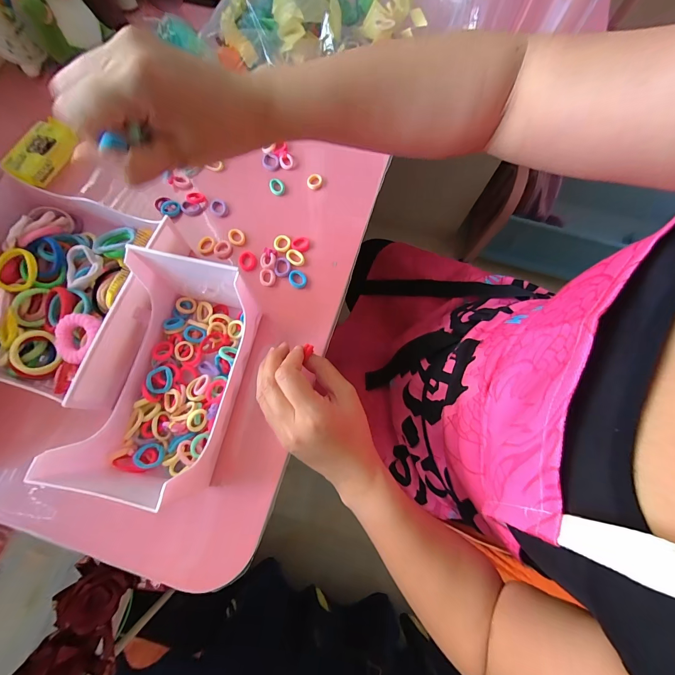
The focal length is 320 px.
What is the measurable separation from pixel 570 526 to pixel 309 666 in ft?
1.957

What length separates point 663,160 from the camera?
19.7 cm

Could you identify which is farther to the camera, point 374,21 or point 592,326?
point 374,21

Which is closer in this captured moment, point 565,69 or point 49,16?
point 565,69

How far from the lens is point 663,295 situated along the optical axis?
0.595ft

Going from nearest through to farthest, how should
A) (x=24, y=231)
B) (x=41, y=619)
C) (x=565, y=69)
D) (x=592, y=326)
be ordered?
1. (x=592, y=326)
2. (x=565, y=69)
3. (x=24, y=231)
4. (x=41, y=619)

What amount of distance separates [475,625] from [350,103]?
0.408m

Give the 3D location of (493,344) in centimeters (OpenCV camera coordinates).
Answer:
(16.4, 0.8, 33.5)

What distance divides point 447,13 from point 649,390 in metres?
0.508

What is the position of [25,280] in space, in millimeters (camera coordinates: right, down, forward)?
(-306, -56, 313)

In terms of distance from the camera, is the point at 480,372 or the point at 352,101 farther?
the point at 480,372

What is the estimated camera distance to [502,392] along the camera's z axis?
0.846ft

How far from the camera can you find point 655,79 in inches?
7.08

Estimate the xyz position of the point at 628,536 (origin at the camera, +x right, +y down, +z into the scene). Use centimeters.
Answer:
(12.8, 8.8, 14.0)

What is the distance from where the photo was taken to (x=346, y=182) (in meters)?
0.391

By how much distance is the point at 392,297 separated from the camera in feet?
2.017

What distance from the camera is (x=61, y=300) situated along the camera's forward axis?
314 mm

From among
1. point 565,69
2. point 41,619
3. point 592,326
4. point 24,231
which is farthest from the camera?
point 41,619

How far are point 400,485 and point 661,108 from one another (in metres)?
0.445

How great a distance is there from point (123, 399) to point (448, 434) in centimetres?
32.0

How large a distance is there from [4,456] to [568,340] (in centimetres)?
55.7

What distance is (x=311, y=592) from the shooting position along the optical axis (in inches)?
28.89

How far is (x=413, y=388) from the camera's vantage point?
44.0cm
